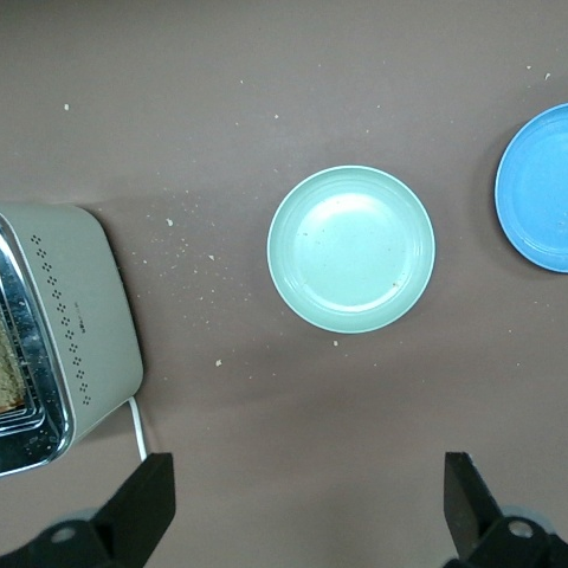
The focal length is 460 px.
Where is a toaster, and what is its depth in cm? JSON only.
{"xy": [40, 259], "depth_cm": 41.3}
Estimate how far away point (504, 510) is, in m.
0.61
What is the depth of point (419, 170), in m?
0.55
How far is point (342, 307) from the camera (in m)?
0.57
